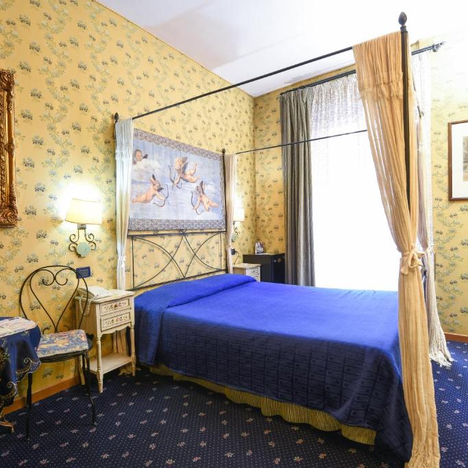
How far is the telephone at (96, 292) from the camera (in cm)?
302.9
